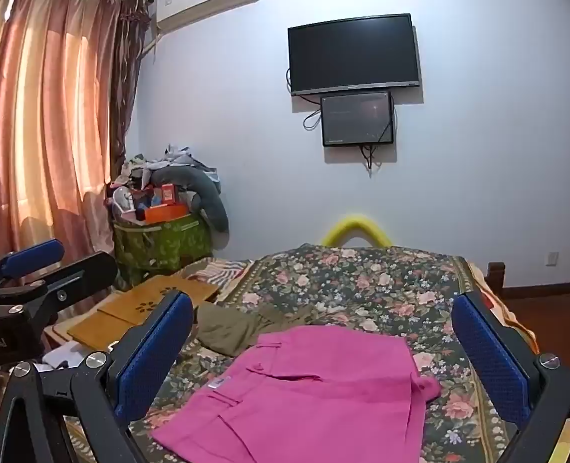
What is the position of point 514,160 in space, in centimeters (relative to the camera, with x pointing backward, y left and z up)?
(-134.4, -127.9, 38.3)

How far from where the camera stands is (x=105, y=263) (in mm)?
136

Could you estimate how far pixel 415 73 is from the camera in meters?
1.374

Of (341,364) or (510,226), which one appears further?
(510,226)

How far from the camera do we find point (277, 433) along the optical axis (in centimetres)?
31.5

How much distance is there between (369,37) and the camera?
1403 millimetres

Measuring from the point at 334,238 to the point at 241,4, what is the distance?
1703 mm

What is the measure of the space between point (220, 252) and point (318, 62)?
1433 mm

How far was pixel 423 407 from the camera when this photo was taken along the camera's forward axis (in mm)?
368

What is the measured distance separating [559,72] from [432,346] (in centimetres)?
181.2

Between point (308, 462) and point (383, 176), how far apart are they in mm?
1591

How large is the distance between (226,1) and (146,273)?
75.27 inches

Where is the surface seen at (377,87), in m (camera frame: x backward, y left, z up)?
(-1.470, -0.484, 0.773)

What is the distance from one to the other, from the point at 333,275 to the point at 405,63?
1.204 meters

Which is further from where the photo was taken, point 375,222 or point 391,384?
point 375,222

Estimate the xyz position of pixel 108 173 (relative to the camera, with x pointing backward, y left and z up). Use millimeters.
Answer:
(-1952, 1294, 387)

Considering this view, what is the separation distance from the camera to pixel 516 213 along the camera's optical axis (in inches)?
55.70

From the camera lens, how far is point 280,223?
196.7cm

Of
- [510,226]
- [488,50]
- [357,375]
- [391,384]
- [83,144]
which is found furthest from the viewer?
[83,144]

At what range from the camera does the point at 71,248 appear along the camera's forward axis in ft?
5.138

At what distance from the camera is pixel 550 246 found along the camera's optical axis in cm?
136.6

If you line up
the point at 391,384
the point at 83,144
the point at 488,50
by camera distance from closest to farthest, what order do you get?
the point at 391,384 < the point at 488,50 < the point at 83,144

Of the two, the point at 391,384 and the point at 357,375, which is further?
the point at 357,375
